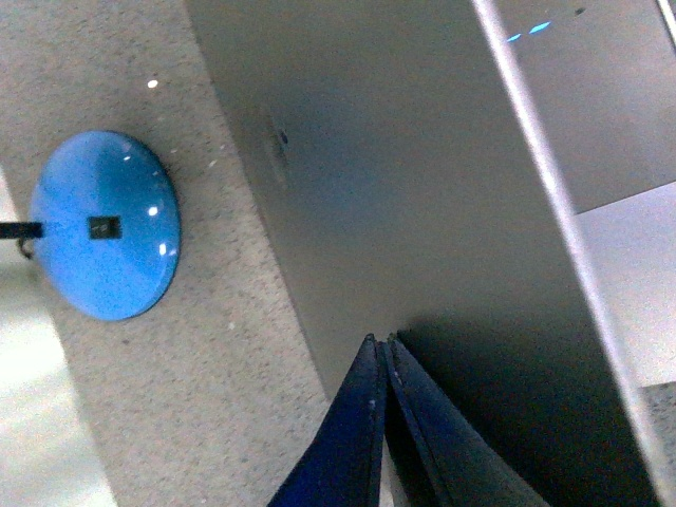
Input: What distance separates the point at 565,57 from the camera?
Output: 0.193 m
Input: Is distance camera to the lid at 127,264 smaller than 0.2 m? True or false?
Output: false
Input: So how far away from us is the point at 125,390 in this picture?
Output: 0.329 m
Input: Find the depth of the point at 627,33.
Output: 0.182 m
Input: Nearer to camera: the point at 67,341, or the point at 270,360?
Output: the point at 270,360
